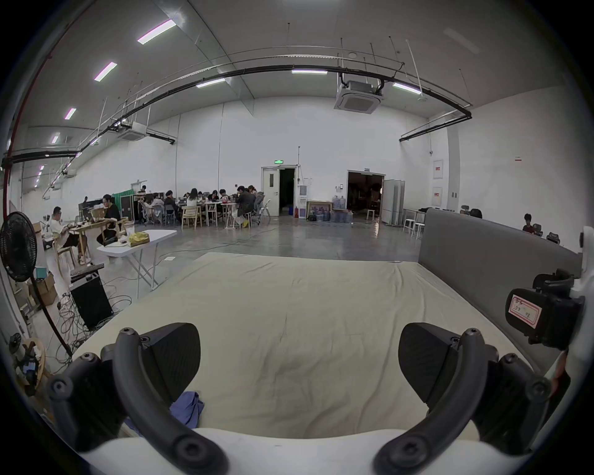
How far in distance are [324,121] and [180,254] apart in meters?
6.892

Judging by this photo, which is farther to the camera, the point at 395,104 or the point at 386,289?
the point at 395,104

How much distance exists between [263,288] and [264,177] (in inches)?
260.72

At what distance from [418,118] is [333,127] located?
4.360m

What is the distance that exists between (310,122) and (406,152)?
434.7 centimetres

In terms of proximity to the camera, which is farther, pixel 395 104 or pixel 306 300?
pixel 395 104

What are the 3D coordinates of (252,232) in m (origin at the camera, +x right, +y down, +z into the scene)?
(-1.193, -0.159, 4.636)

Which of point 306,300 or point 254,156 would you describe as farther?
point 254,156

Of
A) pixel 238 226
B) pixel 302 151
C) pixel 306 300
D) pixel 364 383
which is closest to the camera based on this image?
pixel 364 383

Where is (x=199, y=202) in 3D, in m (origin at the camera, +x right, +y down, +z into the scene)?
(-3.012, -1.093, 4.804)

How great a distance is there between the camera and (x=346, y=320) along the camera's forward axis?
727mm

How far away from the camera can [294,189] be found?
6.867m

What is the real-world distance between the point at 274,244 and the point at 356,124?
20.360ft

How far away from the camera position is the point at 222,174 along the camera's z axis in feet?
22.360

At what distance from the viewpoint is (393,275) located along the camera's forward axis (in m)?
1.166

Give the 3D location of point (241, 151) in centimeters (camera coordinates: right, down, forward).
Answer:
(-234.4, -362.2, 655.9)

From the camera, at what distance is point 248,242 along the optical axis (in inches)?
143.28

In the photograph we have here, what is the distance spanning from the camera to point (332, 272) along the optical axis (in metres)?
1.227

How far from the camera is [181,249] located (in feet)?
9.744

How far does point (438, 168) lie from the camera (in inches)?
223.00

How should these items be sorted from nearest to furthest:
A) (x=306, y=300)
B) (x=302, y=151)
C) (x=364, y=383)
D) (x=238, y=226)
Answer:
(x=364, y=383), (x=306, y=300), (x=238, y=226), (x=302, y=151)

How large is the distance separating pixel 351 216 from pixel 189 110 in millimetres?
8947

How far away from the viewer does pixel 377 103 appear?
2.999 m
